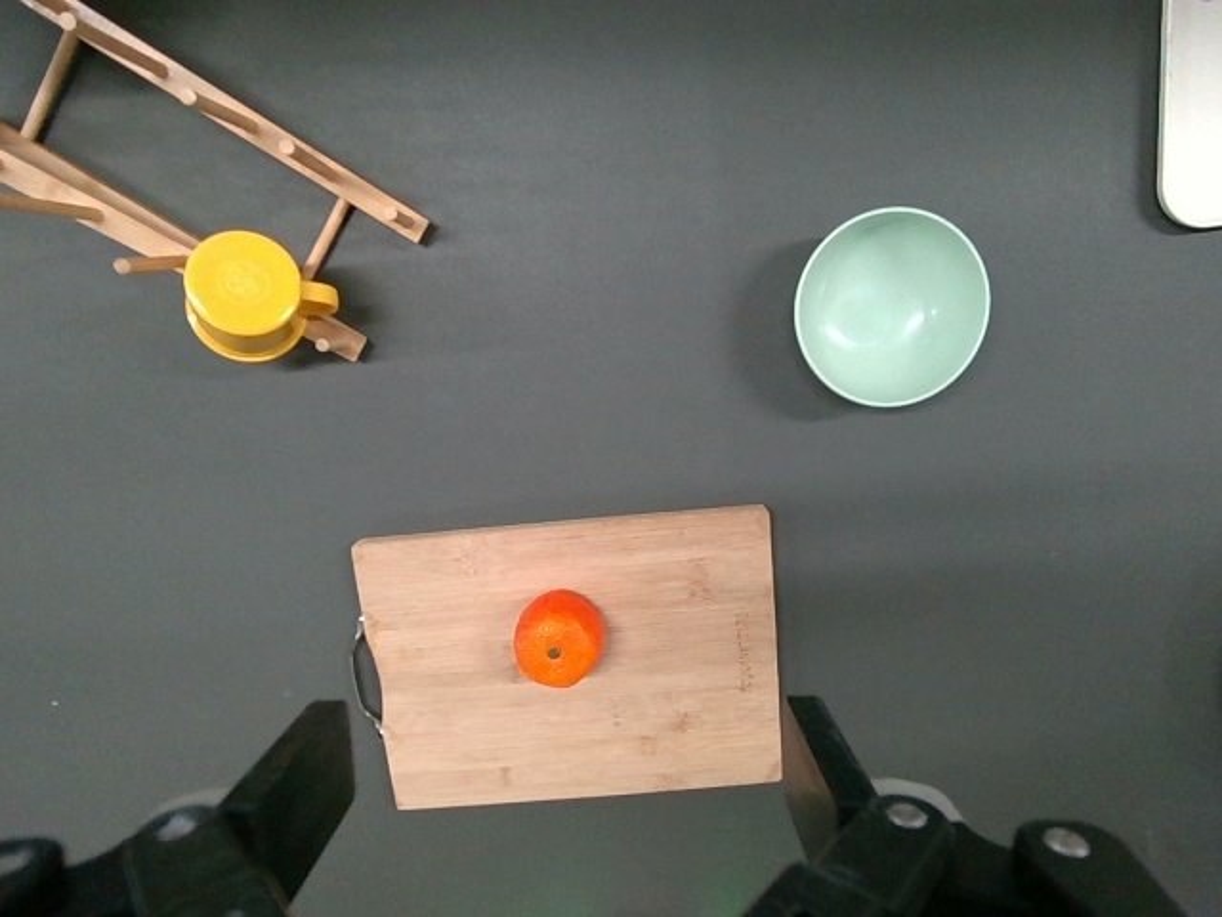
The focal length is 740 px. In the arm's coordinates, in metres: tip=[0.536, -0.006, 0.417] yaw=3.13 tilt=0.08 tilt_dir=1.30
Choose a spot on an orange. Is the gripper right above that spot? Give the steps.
Orange: at (560, 637)
Going straight down, the gripper lands at: (614, 457)
Offset right in the picture ≈ -0.041 m
Offset up in the picture ≈ -0.122 m
Picture right, in the arm's axes = (cos(yaw), sin(yaw)) = (cos(3.13), sin(3.13)) = (-1.000, 0.012)
Picture up, in the arm's axes = (-sin(yaw), cos(yaw)) = (-0.012, -1.000)
Move = offset right × picture right + offset up × picture up = -0.041 × (-1.000, 0.012) + (-0.122) × (-0.012, -1.000) = (0.042, 0.122) m
New position = tip + move = (0.536, -0.006) + (0.042, 0.122) = (0.578, 0.116) m
Distance to move = √(0.042² + 0.122²) = 0.129 m
Lined up (within 0.02 m)? 0.129 ≥ 0.02, so no
